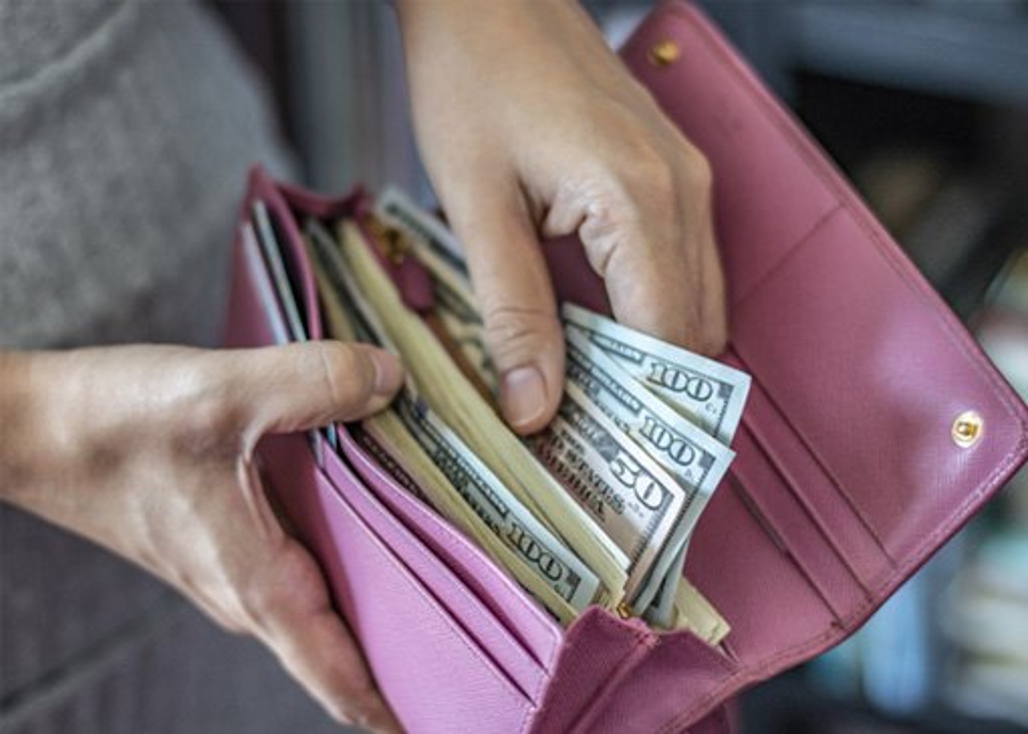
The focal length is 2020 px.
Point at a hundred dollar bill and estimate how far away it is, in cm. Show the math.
Position in the image: (456, 468)
Opposite edges: (307, 226), (573, 618)
Size in pixels = sqrt((573 - 307)^2 + (618 - 226)^2) = 474 px
True size: about 13.7 cm
Distance from the camera = focal length * true size / size in pixels = 2020 * 13.7 / 474 = 58.4 cm
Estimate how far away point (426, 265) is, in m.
0.664
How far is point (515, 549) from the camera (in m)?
0.569
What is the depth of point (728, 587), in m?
0.584
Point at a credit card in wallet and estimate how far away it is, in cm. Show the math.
Position in the image: (287, 299)
Opposite edges: (259, 202), (321, 462)
Size in pixels = sqrt((321 - 259)^2 + (462 - 202)^2) = 267 px
True size: about 8.4 cm
Distance from the camera = focal length * true size / size in pixels = 2020 * 8.4 / 267 = 63.6 cm
